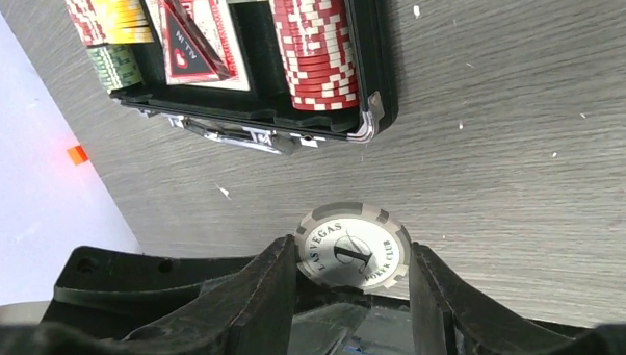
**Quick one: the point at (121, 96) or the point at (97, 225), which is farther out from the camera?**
Looking at the point at (97, 225) and the point at (121, 96), the one further back is the point at (97, 225).

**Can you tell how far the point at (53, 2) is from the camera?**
From where the picture was taken, the point at (53, 2) is about 19.8 inches away.

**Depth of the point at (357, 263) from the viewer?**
The depth of the point at (357, 263) is 5.8 inches.

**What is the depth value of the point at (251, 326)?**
The range from the camera to the point at (251, 326) is 3.1 inches.

